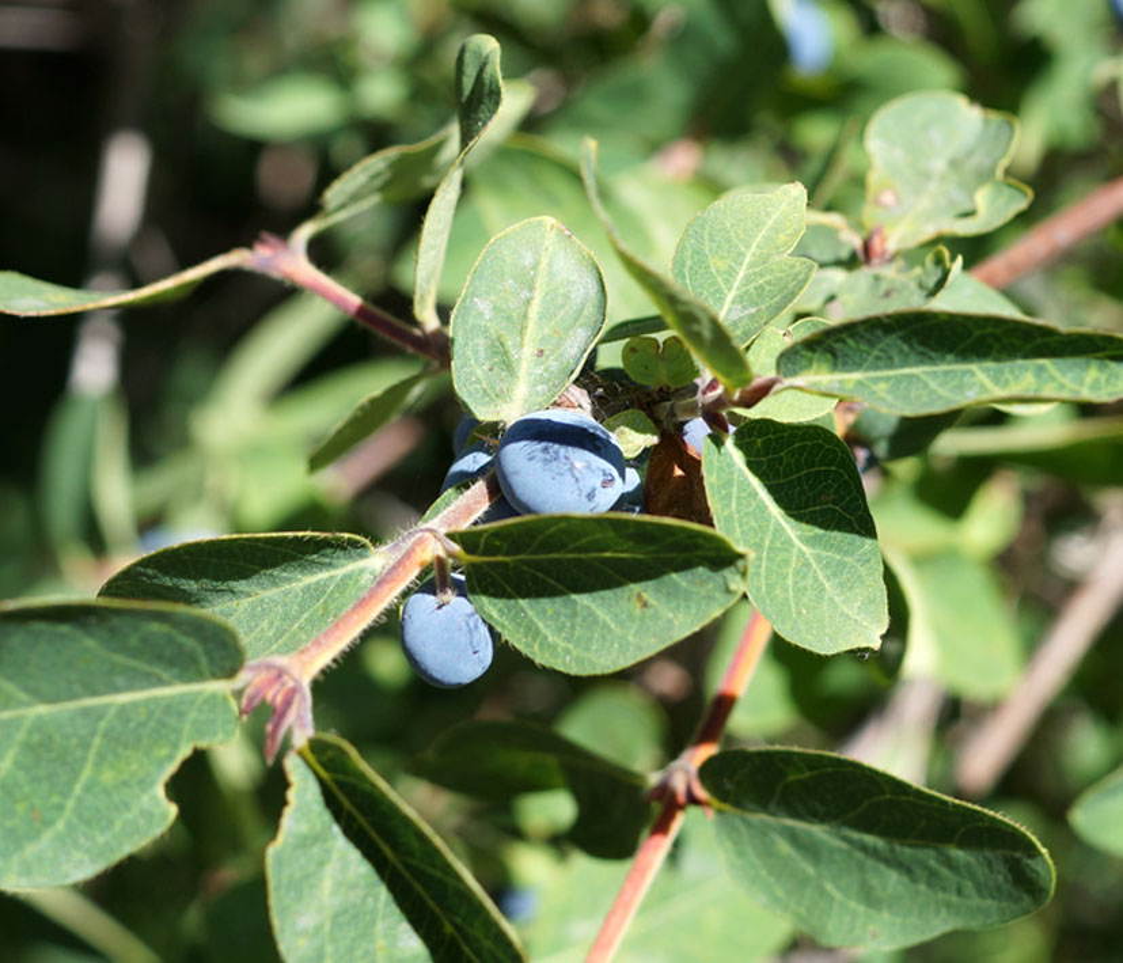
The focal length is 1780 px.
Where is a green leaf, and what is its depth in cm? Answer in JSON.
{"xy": [868, 849], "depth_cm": 15.7}
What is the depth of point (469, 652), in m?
0.144
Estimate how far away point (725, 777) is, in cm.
16.8
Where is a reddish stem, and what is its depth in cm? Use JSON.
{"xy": [680, 799], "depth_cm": 17.2}
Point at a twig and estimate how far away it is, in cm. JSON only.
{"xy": [349, 625], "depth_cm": 14.0}
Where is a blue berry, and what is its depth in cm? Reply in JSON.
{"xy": [560, 463], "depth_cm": 13.9}
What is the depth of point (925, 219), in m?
0.181
